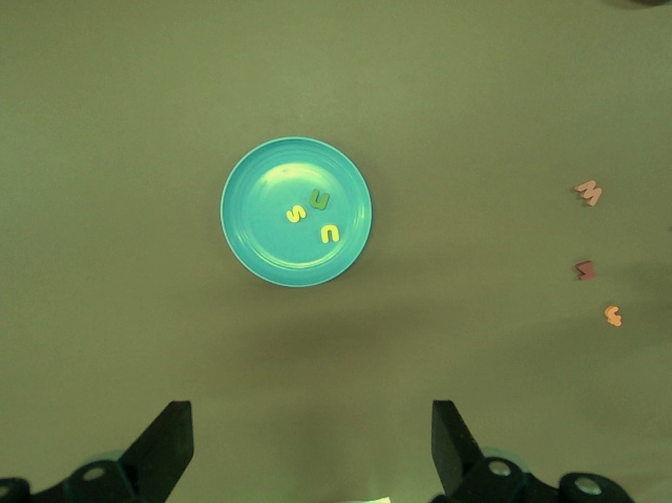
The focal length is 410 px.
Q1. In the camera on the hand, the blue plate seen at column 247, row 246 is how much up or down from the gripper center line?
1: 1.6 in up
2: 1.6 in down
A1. 1

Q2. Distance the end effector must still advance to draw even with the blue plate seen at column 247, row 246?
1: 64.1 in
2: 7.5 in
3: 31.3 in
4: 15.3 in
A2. 4

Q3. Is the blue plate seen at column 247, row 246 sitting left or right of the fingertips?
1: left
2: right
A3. 1

